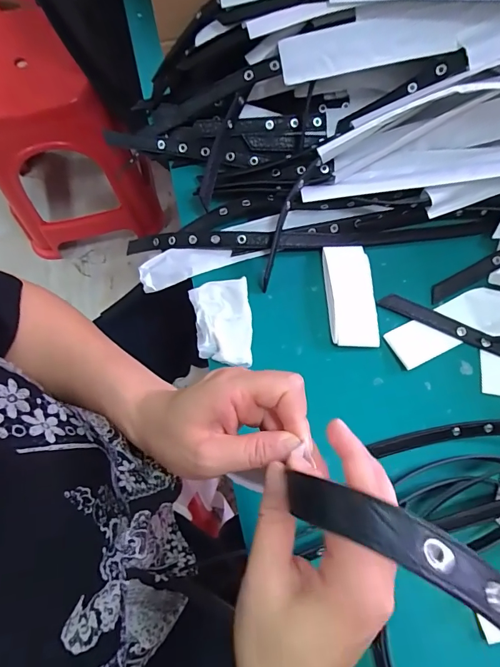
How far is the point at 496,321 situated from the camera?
0.46 m

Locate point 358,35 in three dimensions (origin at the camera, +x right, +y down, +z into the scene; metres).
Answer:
(0.116, -0.318, 0.442)

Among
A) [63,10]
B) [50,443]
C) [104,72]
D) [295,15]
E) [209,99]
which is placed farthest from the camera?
[104,72]

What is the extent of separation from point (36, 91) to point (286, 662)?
1.18 metres

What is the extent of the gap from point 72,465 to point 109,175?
0.98 meters

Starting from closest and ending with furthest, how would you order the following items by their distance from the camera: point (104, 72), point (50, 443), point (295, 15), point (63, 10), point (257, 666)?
point (257, 666), point (50, 443), point (295, 15), point (63, 10), point (104, 72)

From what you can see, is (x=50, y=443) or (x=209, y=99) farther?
(x=209, y=99)

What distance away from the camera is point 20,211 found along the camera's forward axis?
3.816 feet

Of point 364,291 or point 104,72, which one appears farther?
point 104,72

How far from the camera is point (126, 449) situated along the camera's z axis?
509 millimetres

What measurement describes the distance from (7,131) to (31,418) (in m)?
0.94

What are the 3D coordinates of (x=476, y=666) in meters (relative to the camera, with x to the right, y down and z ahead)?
(0.206, 0.302, 0.376)

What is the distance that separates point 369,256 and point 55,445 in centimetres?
38.9

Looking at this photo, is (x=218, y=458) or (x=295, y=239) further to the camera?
(x=295, y=239)

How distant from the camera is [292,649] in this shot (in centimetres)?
18.3

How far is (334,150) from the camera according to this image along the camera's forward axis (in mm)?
458

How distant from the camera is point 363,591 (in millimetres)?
180

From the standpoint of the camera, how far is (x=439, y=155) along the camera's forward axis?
0.50 metres

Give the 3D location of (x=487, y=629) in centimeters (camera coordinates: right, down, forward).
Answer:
(21.6, 26.9, 37.7)

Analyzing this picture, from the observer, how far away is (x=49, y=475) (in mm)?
256

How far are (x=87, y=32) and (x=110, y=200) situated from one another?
2.282 feet

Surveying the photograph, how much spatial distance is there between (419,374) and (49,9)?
3.460ft

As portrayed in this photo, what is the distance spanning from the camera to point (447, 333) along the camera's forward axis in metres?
0.47
